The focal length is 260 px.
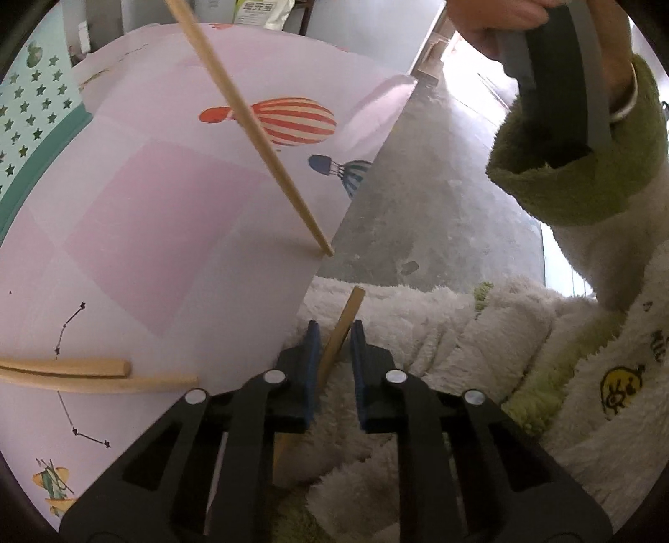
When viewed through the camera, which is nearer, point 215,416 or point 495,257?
point 215,416

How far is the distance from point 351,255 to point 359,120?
0.536m

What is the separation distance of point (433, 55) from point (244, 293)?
222.4cm

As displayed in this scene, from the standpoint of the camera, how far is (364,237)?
727 mm

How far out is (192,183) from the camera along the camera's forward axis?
115 mm

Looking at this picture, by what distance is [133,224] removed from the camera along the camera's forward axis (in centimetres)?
9.9

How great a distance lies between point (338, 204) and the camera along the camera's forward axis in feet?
0.426

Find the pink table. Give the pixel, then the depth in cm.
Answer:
(166, 233), 10.2 cm

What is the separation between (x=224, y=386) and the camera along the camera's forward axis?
85 mm

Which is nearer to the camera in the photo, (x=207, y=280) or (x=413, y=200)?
(x=207, y=280)

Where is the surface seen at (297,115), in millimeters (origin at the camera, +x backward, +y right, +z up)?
(-153, -27, 103)

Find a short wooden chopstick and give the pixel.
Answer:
(351, 307)

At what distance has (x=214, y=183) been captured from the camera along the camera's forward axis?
0.388 feet

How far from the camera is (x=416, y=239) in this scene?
2.522 ft

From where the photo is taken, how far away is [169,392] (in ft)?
0.253

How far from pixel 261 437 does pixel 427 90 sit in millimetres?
1752

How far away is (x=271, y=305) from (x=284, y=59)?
0.239 m

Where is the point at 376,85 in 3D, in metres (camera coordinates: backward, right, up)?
(-0.201, 0.038, 0.174)

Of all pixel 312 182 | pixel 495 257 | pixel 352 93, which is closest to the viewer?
pixel 312 182
